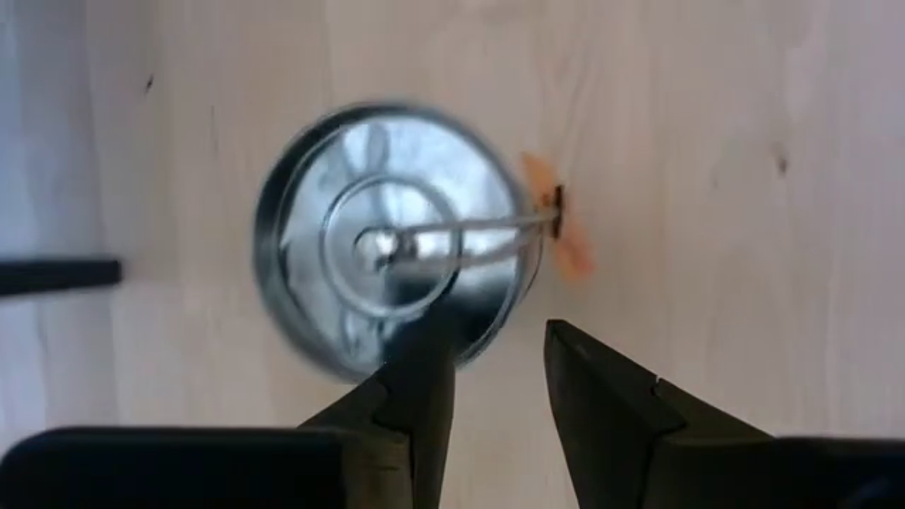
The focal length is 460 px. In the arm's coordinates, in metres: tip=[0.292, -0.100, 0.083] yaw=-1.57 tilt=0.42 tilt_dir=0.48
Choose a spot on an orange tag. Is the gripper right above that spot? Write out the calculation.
Orange tag: pixel (573, 259)
Going straight down, the gripper lands at: (523, 307)
Gap right in the picture ≈ 0.021 m
Gap up in the picture ≈ 0.020 m
Picture right, in the arm's axes = (cos(yaw), sin(yaw)) = (cos(-1.57), sin(-1.57)) = (0.001, -1.000)
Picture up, in the arm's axes = (-sin(yaw), cos(yaw)) = (1.000, 0.001)
Move = gap right · picture right + gap up · picture up = 0.021 · (0.001, -1.000) + 0.020 · (1.000, 0.001) = (0.020, -0.021) m
Target = tip + move = (0.292, -0.100) + (0.020, -0.021) = (0.312, -0.121) m
Length of the move = √(0.020² + (-0.021)²) = 0.029 m
Lined up (within 0.02 m)? 0.029 ≥ 0.02, so no
